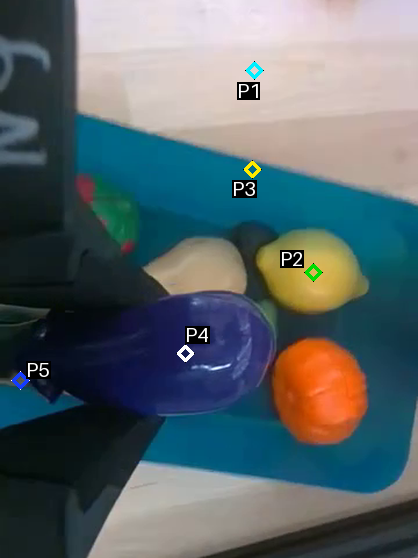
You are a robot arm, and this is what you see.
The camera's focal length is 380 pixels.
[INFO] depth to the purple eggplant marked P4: 7.6 centimeters
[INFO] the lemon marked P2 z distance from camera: 18.3 centimeters
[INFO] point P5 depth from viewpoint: 8.8 centimeters
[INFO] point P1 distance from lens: 23.4 centimeters
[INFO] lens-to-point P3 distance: 15.9 centimeters
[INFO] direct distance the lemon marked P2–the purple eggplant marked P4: 12.2 centimeters
